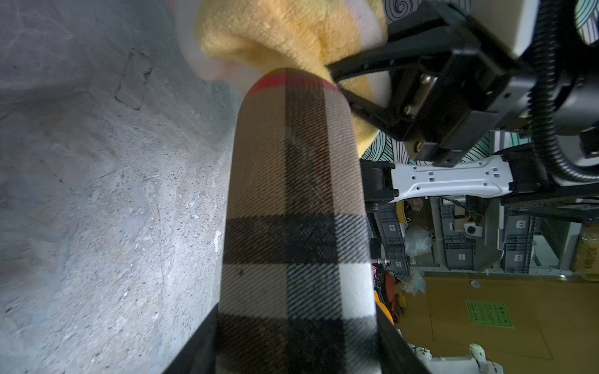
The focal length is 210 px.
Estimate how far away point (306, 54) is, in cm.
11.4
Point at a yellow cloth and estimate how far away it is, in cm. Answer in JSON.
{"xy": [265, 34], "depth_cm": 10.5}
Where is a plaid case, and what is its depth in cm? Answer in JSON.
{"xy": [288, 156], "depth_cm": 7.9}
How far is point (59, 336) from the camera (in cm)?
13.0
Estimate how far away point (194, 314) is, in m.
0.201
